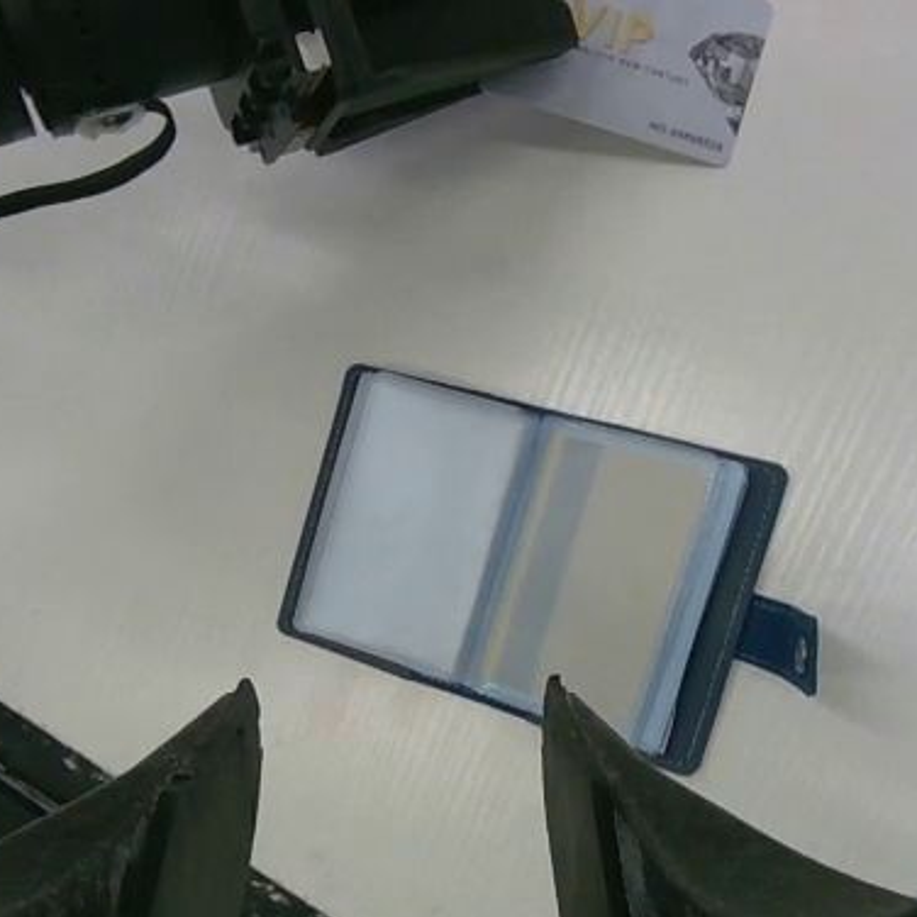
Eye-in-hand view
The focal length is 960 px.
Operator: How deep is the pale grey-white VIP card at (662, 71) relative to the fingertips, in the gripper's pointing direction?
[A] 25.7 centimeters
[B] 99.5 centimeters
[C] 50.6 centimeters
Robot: [A] 25.7 centimeters
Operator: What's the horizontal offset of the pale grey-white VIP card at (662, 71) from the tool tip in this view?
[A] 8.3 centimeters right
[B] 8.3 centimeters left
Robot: [A] 8.3 centimeters right
